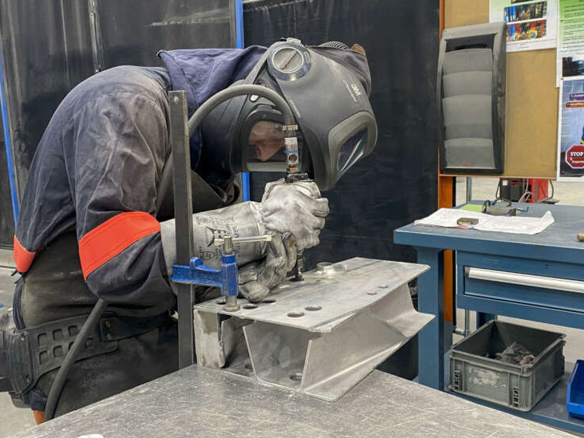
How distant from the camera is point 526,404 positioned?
185 cm

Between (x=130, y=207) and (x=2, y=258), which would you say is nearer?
(x=130, y=207)

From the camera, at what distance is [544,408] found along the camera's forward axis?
1883 mm

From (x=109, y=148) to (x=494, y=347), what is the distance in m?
1.87

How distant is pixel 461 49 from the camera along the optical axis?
2.18 meters

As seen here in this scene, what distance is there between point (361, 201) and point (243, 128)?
74.3 inches

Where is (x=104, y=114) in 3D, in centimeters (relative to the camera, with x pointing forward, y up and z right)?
(100, 20, -35)

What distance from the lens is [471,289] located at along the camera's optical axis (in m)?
1.79

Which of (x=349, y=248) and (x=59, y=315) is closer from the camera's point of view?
(x=59, y=315)

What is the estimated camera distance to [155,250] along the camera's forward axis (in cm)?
94

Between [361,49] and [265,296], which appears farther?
[361,49]

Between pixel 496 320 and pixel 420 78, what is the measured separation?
4.06 ft

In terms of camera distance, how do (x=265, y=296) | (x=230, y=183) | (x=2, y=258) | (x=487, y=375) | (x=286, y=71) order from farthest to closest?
1. (x=2, y=258)
2. (x=487, y=375)
3. (x=230, y=183)
4. (x=286, y=71)
5. (x=265, y=296)

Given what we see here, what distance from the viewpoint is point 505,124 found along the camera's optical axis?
2.18 meters

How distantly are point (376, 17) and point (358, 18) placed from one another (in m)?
0.10

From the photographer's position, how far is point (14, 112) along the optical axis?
394 centimetres

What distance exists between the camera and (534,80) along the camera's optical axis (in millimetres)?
2104

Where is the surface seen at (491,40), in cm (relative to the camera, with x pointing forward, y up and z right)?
(212, 70, 78)

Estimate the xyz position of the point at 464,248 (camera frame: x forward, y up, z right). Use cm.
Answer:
(173, -9, 55)

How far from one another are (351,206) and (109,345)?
6.67 feet

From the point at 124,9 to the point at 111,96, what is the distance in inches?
106

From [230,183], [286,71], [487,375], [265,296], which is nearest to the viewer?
[265,296]

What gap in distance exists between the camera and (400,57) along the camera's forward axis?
9.14ft
